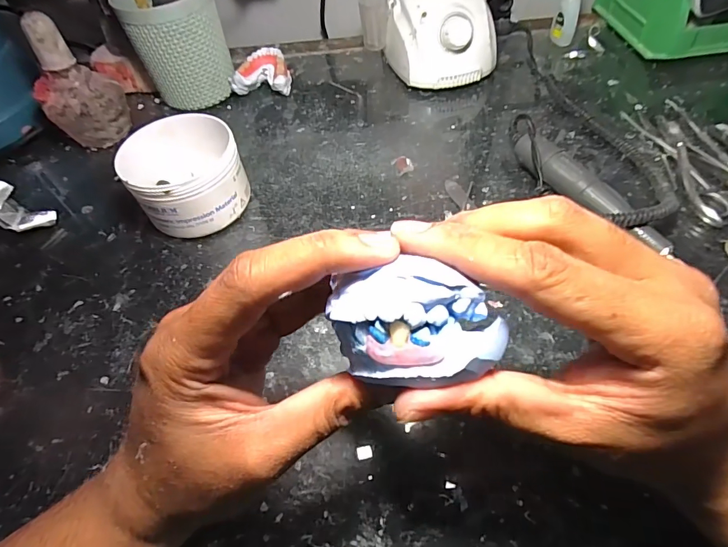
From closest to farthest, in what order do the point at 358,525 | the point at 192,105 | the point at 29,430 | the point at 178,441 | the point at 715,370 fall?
1. the point at 715,370
2. the point at 178,441
3. the point at 358,525
4. the point at 29,430
5. the point at 192,105

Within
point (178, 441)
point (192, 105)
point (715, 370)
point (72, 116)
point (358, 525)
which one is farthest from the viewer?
point (192, 105)

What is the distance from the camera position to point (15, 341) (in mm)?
308

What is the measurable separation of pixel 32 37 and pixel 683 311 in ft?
1.638

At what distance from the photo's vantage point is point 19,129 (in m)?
0.454

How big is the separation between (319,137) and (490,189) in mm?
182

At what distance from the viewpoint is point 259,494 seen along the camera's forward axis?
238 mm

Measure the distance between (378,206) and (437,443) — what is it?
0.201 meters

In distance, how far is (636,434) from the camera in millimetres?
138

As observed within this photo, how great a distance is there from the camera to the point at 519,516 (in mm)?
223

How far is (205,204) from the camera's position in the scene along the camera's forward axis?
33.6 cm

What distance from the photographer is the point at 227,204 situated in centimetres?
34.8

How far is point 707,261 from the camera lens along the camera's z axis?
1.014 ft

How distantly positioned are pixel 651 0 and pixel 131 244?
1.904 ft

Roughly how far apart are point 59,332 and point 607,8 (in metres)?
0.686

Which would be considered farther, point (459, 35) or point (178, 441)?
point (459, 35)

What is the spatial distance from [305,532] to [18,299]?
0.289m

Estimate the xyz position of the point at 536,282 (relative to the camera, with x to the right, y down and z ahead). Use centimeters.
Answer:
(5.3, 0.3, 12.8)

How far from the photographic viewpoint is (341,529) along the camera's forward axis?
22.5 centimetres

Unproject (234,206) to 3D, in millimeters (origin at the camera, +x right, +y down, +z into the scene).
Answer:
(-109, -57, 356)

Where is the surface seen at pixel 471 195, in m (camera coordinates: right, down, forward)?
(0.094, -0.068, 0.365)

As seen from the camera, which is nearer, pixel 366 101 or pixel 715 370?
pixel 715 370

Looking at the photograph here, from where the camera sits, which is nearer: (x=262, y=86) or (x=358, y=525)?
(x=358, y=525)
